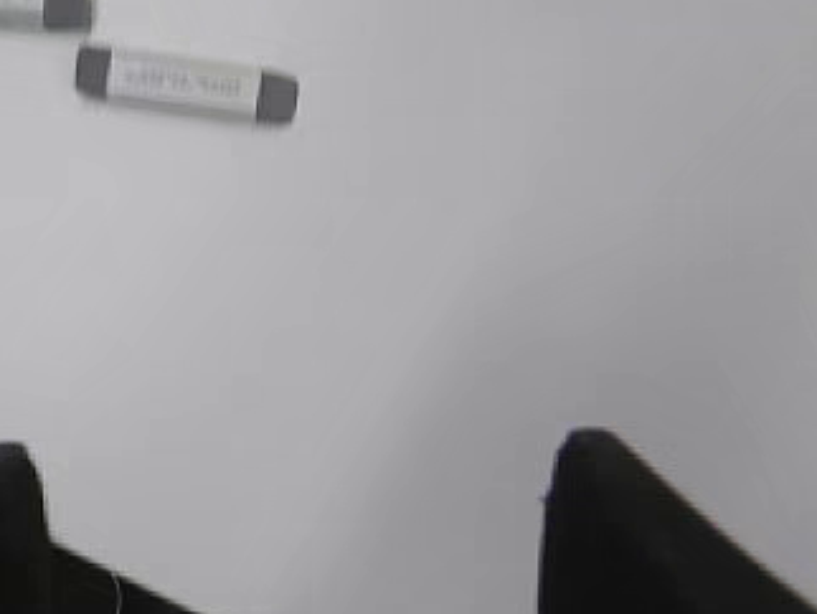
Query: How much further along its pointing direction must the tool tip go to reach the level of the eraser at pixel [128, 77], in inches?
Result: About 10.0in.
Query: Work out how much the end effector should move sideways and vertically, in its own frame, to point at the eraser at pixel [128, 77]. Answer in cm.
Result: Shift 4.7cm left and 2.5cm down.
